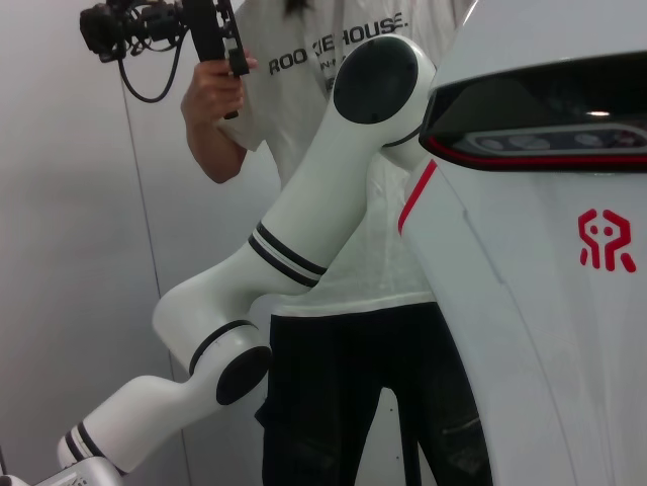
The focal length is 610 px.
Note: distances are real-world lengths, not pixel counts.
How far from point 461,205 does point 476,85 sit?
100 mm

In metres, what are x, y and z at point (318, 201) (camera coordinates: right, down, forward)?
(0.002, -0.037, 0.521)

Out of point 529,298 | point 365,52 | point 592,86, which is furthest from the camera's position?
point 365,52

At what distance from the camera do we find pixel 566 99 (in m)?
0.229

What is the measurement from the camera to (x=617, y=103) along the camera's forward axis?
214mm

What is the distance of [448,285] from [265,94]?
55.2 cm

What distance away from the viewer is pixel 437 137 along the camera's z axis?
0.286m

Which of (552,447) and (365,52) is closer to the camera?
(552,447)

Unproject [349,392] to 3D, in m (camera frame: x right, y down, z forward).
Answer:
(0.048, 0.216, 0.908)

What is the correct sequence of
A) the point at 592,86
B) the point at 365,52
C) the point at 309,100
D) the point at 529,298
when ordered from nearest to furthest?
the point at 592,86, the point at 529,298, the point at 365,52, the point at 309,100

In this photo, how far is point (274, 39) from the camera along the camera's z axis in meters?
0.830

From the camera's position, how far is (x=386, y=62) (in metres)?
0.446

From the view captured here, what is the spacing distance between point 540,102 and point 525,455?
0.202 metres

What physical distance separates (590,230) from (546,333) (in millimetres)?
63

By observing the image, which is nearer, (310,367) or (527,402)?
(527,402)

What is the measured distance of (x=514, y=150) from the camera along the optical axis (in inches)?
10.70

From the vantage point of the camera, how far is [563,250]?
0.293 metres

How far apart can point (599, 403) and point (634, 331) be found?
0.139ft

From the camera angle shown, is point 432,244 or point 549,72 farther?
point 432,244

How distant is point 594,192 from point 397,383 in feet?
2.177

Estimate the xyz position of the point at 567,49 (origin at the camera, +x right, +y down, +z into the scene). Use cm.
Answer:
(9.2, -7.2, 22.9)

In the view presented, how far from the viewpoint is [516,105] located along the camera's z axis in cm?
24.7

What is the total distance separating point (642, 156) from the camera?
233 millimetres
